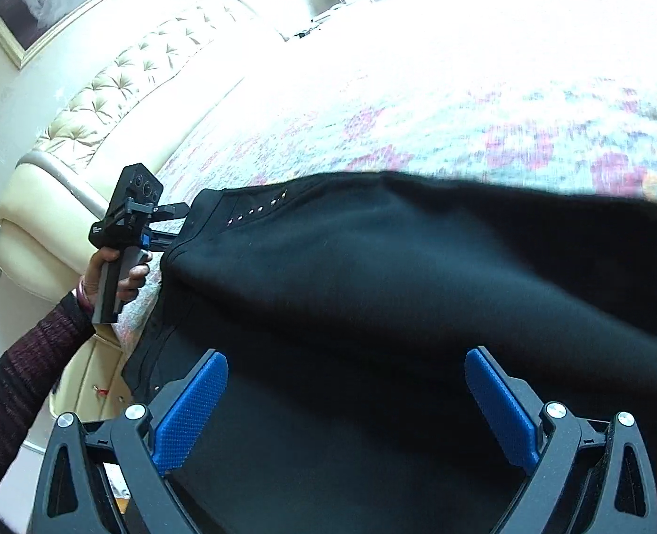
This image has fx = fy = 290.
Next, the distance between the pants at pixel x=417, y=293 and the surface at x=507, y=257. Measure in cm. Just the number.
5.8
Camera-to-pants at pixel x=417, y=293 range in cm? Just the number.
12.9
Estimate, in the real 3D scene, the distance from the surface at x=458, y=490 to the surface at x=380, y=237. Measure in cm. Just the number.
15.1
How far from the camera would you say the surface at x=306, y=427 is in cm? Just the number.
16.0
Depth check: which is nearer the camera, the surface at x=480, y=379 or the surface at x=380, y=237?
surface at x=480, y=379
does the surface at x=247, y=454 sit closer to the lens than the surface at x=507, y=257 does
no
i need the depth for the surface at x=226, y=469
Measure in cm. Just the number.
17.0
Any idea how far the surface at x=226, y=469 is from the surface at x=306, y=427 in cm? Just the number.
8.5
